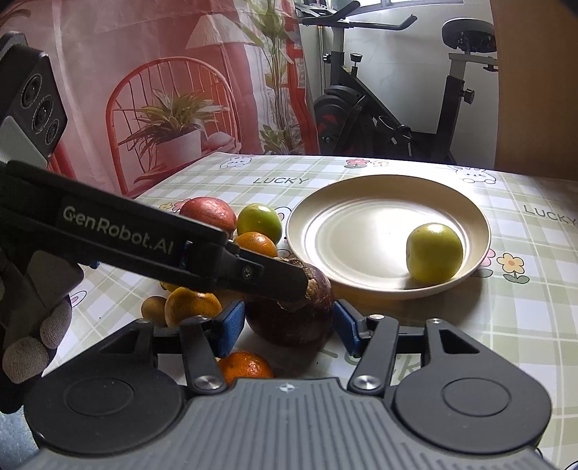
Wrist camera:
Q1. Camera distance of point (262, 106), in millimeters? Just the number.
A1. 914

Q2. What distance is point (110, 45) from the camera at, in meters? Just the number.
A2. 0.466

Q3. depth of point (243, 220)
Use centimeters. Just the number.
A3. 25.8

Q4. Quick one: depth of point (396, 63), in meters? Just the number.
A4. 1.056

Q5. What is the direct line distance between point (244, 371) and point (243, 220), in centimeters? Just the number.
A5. 15.5

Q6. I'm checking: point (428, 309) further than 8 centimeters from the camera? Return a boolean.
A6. True

